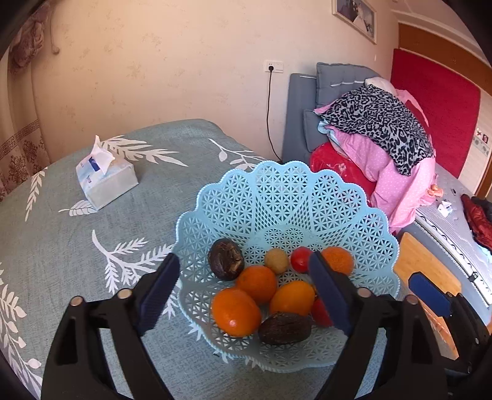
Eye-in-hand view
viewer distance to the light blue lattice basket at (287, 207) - 23.3 centimeters
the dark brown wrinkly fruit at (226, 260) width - 3.6 centimeters
